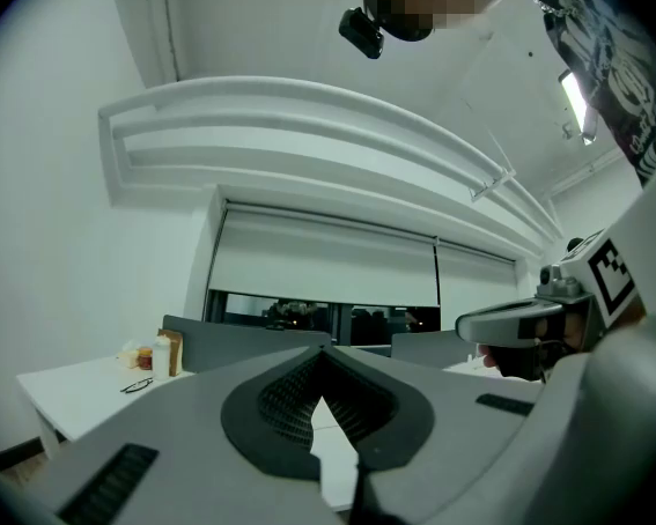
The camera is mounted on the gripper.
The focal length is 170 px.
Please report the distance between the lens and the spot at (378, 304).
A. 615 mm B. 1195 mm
B.
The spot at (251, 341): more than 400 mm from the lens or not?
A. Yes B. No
A.
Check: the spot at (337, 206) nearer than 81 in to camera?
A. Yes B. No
A.
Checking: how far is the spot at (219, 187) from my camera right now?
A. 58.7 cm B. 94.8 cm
B.
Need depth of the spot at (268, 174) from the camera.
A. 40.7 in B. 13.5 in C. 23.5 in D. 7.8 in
A.
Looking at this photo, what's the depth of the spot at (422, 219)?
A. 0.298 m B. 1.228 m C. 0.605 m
B.
